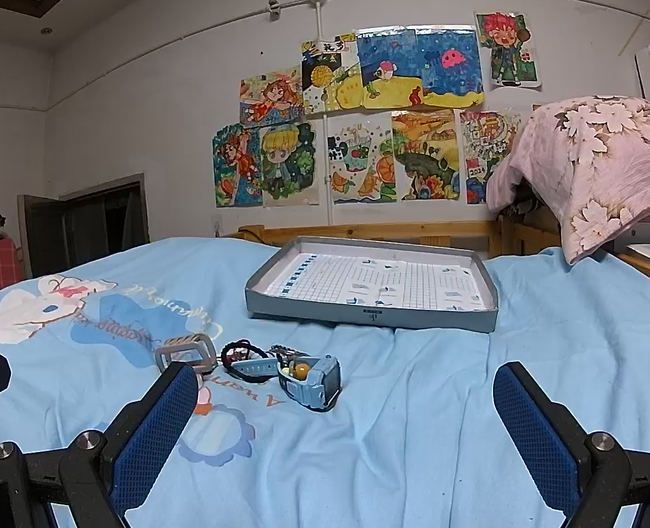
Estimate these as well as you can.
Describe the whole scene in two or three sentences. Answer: A bed with a printed cover fills the lower part of the view, with a shallow tray and a small group of straps and bands lying on it. Colourful children's-style pictures hang on the white wall behind, and a dark doorway is on the left. Two black gripper fingers with blue pads reach in from the bottom corners.
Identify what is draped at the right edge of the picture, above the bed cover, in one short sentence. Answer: It is a pink cloth with a pattern of pale flowers.
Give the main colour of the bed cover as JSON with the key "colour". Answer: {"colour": "light blue"}
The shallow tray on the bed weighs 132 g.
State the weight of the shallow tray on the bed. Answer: 132 g
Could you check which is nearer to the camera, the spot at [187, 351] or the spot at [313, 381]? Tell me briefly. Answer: Looks like the spot at [313, 381].
